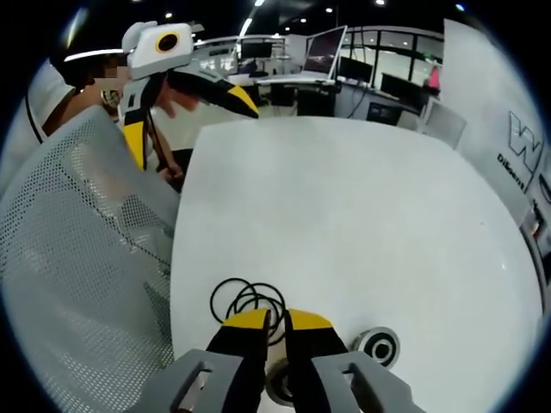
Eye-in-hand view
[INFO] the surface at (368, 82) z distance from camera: 1.852 m.
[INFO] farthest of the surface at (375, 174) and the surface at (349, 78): The surface at (349, 78).
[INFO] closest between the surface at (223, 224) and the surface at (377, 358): The surface at (377, 358).
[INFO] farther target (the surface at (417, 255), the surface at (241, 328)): The surface at (417, 255).
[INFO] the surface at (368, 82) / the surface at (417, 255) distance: 2.916 m.
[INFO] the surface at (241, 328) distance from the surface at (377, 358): 0.106 m.
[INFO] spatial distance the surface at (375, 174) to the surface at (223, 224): 0.261 m.
